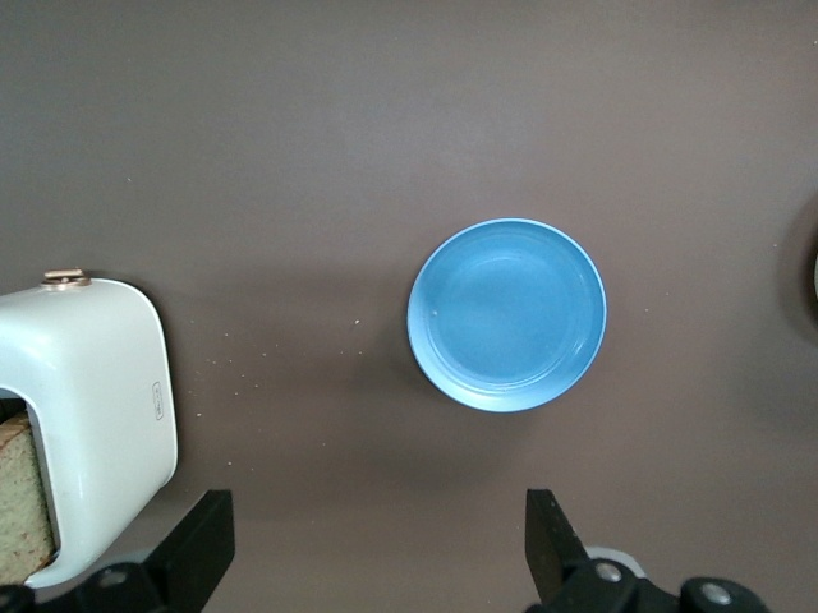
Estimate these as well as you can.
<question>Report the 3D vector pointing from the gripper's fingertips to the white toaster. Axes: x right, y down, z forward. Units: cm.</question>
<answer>(-24.2, -2.9, 21.1)</answer>
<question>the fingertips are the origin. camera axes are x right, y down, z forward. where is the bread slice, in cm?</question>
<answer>(-27.7, 10.9, 20.2)</answer>
